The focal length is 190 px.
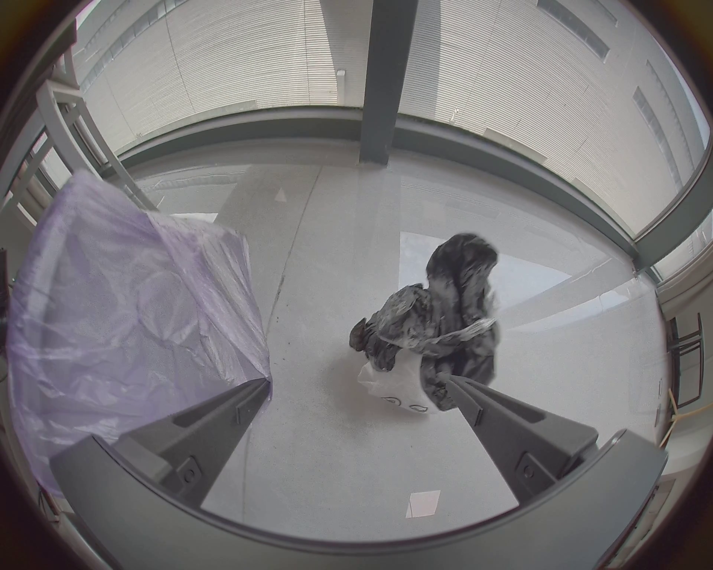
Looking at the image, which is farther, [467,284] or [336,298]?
[336,298]

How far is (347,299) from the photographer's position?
0.266m

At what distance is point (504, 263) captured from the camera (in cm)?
30.1

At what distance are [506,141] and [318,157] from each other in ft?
1.719

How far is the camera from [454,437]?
0.196 metres

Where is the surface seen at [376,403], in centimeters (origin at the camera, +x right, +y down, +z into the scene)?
(2.6, 14.7, 21.7)

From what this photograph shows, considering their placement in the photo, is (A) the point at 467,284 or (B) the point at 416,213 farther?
(B) the point at 416,213

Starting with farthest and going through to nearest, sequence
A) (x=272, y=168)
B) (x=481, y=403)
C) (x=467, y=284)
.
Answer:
1. (x=272, y=168)
2. (x=467, y=284)
3. (x=481, y=403)

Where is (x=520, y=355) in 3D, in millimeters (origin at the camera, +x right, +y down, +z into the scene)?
(261, 111, 237)

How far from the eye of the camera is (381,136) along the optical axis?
0.327 metres

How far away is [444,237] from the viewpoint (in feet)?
1.033

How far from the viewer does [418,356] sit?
0.146 meters

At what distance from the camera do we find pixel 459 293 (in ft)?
0.359

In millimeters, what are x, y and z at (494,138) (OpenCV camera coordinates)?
(385, -407, 380)

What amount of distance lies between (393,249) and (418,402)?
21.8cm

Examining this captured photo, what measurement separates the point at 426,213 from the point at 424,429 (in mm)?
344

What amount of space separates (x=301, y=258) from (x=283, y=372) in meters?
0.165

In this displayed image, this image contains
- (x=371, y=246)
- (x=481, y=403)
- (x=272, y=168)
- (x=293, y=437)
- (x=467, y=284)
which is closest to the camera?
(x=481, y=403)

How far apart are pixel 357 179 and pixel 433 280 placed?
31.8 centimetres

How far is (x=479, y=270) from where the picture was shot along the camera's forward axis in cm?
10.4

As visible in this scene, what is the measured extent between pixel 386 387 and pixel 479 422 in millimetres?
131

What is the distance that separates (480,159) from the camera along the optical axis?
1.255ft

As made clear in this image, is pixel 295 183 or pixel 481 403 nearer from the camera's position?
pixel 481 403
